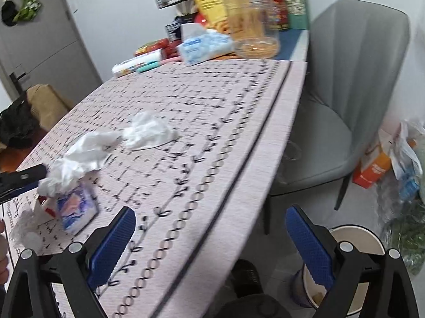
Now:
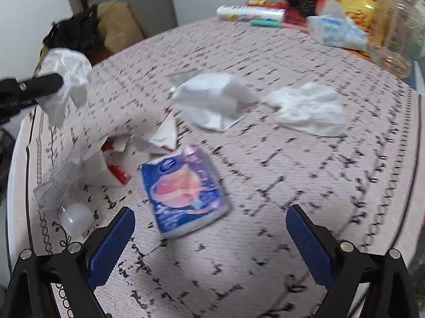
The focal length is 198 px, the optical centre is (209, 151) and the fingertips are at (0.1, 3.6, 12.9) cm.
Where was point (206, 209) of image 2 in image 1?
[82, 212]
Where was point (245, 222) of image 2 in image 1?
[107, 215]
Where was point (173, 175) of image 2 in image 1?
[68, 200]
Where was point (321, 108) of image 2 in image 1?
[145, 128]
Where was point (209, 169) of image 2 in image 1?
[86, 192]
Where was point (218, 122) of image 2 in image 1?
[95, 165]
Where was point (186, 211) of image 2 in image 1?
[72, 215]
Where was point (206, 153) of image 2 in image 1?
[88, 184]
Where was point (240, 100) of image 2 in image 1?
[104, 144]
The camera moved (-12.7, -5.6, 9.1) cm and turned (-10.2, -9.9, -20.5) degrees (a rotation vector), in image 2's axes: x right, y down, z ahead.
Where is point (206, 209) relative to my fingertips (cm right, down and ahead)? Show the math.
Same point in image 1: (82, 212)
Lens distortion: too large to triangulate
Depth ≈ 13.4 cm
Right of the camera = (x - centre x) * depth / focal length = (206 - 209) * 13.4 / 198 = -0.2 cm
Down from the camera = (y - centre y) * depth / focal length = (209 - 151) * 13.4 / 198 = 3.9 cm
Offset = (right, down, depth) - fingertips = (-0.2, 3.9, 13.4) - (0.1, 3.6, 12.9) = (-0.3, 0.3, 0.5) cm
Would the fingertips close on that exact spot? yes
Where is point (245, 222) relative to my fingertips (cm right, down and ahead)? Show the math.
Same point in image 1: (107, 215)
Lens distortion: too large to triangulate
Depth ≈ 14.2 cm
Right of the camera ≈ 2.8 cm
Down from the camera ≈ 5.4 cm
Offset = (right, down, depth) - fingertips = (2.8, 5.4, 14.2) - (0.1, 3.6, 12.9) = (2.7, 1.8, 1.3) cm
Would the fingertips close on that exact spot? no
